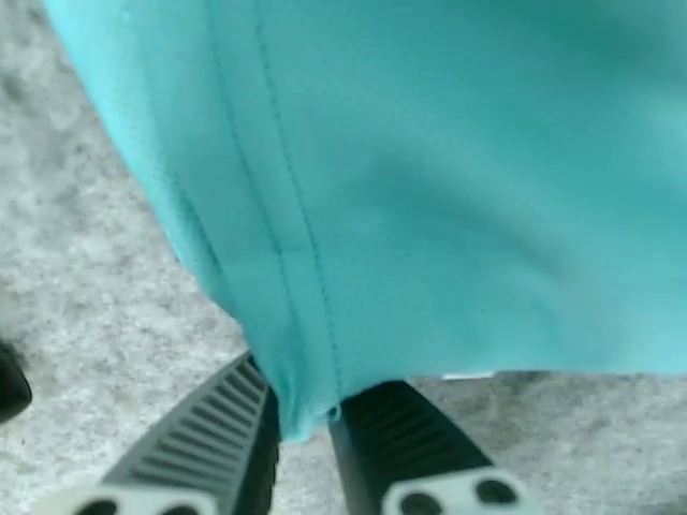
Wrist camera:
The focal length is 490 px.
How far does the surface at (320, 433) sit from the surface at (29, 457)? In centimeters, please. About 9 cm.
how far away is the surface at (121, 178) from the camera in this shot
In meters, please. Roughly 0.10 m.
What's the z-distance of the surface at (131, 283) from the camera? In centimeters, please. Around 11 cm.
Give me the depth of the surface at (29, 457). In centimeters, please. Maybe 16 cm.
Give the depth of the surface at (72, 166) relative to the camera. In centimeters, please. About 9 cm.
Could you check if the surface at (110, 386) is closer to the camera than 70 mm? no
